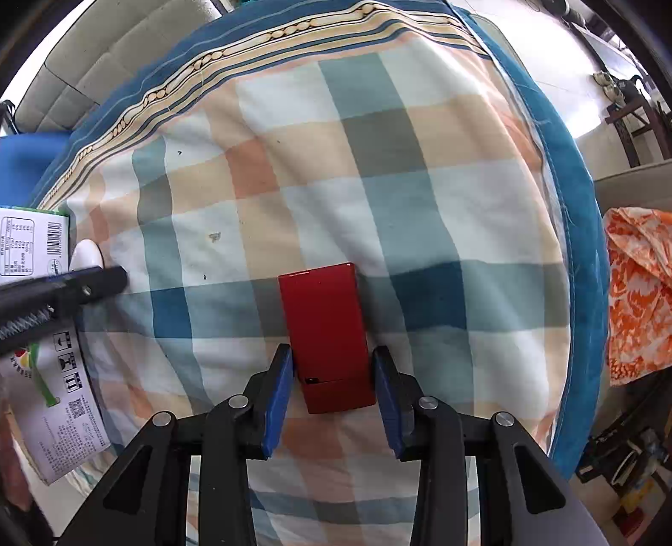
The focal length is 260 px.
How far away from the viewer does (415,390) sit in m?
0.082

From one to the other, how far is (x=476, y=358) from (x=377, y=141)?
0.337 ft

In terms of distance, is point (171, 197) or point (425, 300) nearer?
point (425, 300)

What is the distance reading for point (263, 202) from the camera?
0.117 metres

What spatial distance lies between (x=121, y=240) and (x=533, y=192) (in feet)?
0.778

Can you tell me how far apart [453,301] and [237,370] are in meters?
0.111

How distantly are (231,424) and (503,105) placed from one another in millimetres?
162

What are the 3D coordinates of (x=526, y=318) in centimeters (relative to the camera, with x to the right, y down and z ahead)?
(8.2, 1.8, 9.0)

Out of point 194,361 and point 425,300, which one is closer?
point 425,300

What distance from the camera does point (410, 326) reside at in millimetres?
109

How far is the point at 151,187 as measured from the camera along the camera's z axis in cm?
12.9

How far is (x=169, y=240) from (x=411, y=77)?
15.2 cm

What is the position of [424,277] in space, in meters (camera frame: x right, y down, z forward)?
(0.037, 0.002, 0.105)

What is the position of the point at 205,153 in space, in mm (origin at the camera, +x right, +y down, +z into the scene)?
(-70, -66, 120)

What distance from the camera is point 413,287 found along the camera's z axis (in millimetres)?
107

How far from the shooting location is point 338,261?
4.45 inches

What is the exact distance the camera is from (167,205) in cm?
12.7

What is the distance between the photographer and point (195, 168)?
122mm

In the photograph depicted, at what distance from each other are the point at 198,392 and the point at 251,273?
0.272 ft

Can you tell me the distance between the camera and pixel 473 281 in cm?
9.8
